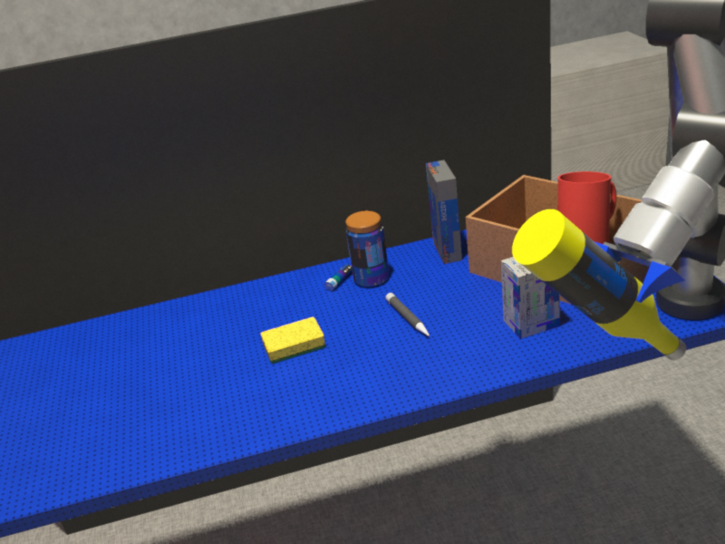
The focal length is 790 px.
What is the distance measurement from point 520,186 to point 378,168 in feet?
1.425

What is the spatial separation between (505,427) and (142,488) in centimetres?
140.5

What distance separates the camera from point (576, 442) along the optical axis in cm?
224.9

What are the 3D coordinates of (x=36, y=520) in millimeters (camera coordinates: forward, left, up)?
(1131, 464, -355)

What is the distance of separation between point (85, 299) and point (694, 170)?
55.20 inches

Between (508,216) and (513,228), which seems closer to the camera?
(513,228)

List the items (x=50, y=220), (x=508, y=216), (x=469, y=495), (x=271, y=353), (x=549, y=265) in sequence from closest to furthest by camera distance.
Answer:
(x=549, y=265) < (x=271, y=353) < (x=508, y=216) < (x=50, y=220) < (x=469, y=495)

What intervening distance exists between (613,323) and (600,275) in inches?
3.20

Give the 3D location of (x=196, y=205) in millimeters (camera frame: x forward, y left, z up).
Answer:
(1829, 383, 154)

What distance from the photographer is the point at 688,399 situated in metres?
2.338

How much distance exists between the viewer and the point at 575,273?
36.59 inches

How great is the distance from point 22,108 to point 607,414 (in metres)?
1.750

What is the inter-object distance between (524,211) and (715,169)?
2.081 feet

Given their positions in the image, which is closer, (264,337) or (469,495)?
(264,337)

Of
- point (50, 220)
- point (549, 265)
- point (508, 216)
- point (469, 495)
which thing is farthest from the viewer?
point (469, 495)

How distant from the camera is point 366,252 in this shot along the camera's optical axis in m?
1.475

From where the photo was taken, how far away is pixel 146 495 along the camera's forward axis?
3.799 feet

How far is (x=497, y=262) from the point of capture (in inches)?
57.50

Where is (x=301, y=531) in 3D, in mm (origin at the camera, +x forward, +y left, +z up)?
(2101, 162, -687)

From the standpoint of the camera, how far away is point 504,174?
1.990 meters

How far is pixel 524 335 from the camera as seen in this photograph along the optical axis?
132.1cm

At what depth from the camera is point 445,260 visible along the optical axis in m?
1.556

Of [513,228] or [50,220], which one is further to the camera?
[50,220]
